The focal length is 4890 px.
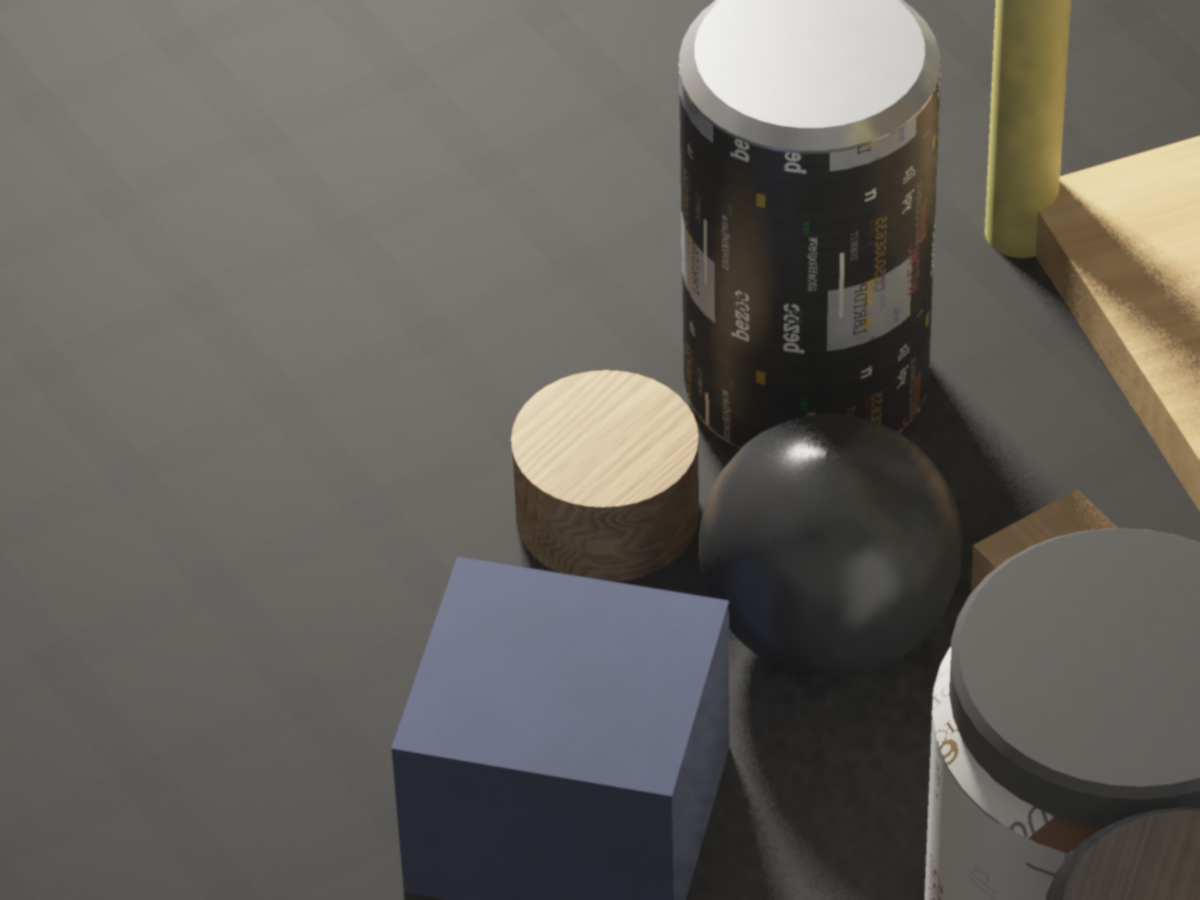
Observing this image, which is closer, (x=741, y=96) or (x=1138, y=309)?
(x=741, y=96)

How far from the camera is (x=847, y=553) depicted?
120.1 centimetres

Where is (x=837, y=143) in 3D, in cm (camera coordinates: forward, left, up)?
(121.1, -5.9, 7.6)

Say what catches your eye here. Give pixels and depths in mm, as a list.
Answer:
- block (561, 739): 1165 mm
- cylinder (606, 475): 1259 mm

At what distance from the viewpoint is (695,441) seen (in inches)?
49.85

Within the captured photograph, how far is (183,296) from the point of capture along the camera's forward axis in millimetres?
1348

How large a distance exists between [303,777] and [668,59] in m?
0.281

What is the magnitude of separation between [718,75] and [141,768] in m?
0.227

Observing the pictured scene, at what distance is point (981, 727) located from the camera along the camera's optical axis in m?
1.084

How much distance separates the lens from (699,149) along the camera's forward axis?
1.232 meters

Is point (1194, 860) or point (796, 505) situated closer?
point (1194, 860)

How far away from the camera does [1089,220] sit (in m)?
1.335

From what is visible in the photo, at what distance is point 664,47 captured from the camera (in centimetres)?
141.3

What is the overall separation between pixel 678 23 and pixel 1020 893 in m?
0.396

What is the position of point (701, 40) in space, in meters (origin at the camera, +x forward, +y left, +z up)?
(1.234, -0.026, 0.103)

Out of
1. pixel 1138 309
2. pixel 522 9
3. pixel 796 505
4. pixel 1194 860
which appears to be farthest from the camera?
pixel 522 9

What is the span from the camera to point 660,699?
1.172 metres

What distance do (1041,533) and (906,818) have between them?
0.081m
